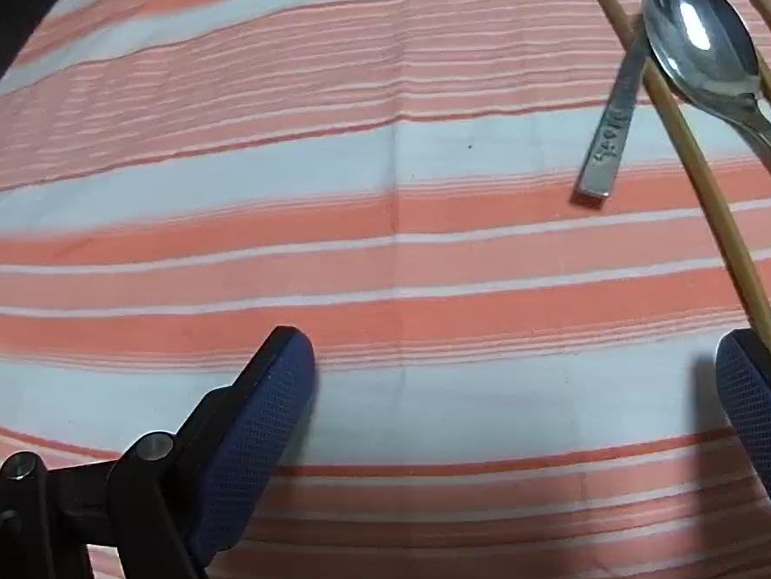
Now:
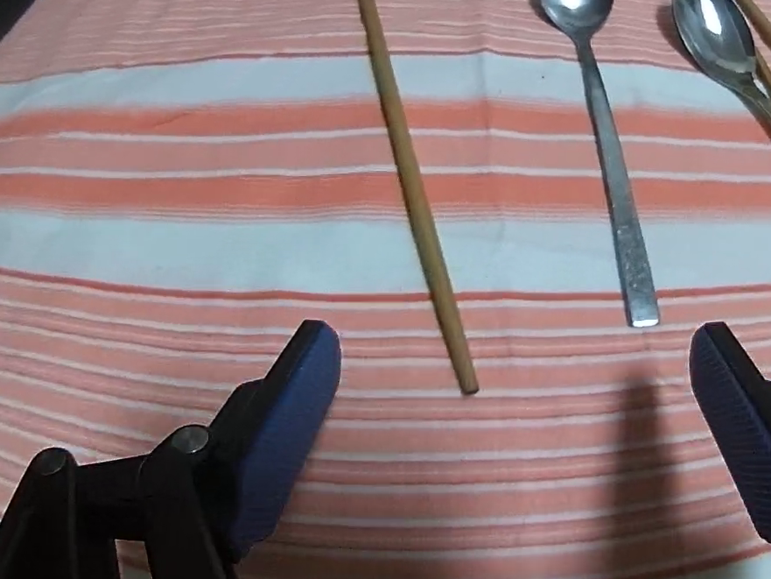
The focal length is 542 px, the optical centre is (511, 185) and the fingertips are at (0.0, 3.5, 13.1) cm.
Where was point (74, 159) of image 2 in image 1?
[4, 295]
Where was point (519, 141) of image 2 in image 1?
[435, 247]
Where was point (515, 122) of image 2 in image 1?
[432, 218]
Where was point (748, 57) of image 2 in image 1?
[747, 73]
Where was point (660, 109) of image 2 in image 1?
[633, 169]
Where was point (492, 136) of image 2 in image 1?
[399, 243]
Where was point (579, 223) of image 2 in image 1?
[520, 361]
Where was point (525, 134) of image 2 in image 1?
[444, 235]
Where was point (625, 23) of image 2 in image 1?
[588, 47]
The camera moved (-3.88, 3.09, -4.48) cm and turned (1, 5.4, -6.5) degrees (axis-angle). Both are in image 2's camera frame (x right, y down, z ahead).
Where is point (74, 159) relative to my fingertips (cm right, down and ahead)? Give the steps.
Match in image 1: (4, 295)
Lens distortion: too large to triangulate
Depth ≈ 15.8 cm
Right of the camera ≈ -16.8 cm
Down from the camera ≈ -1.0 cm
Offset = (right, down, depth) - fingertips = (-16.8, -1.0, 15.8) - (0.0, 3.5, 13.1) = (-16.8, -4.5, 2.7) cm
Between the fingers? no
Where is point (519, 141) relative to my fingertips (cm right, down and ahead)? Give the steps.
Match in image 1: (435, 247)
Lens distortion: small
With the camera's turn undone = (435, 247) rotated by (-1, -5.4, 6.5) degrees = (375, 246)
Parallax in x = 375 - 519 = -144 px
Pixels from centre = 375 - 511 = -136 px
Depth = (focal length * move right - pixels from centre * move ahead) / parallax = (542 * (-3.88) - (-136) * (-4.48)) / (-144) = (-2102.96 - 609.28) / (-144) = -2712.24 / (-144) = 18.8 cm
Right of the camera = (x - centre x) * depth / focal length = (519 - 511) * 18.8 / 542 = 0.3 cm
Down from the camera = (y - centre y) * depth / focal length = (141 - 185) * 18.8 / 542 = -1.5 cm
Offset = (right, down, depth) - fingertips = (0.3, -1.5, 18.8) - (0.0, 3.5, 13.1) = (0.3, -5.0, 5.7) cm
Between the fingers? no
